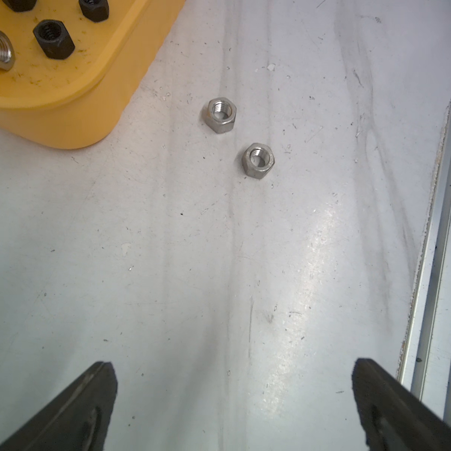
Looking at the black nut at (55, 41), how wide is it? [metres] 0.023 metres wide.
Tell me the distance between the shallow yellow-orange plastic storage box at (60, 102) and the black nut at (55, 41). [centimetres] Roughly 9.7 centimetres in a straight line.
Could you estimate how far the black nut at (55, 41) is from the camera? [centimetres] It's 19.0 centimetres away.
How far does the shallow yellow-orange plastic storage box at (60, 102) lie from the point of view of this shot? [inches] Around 5.3 inches.
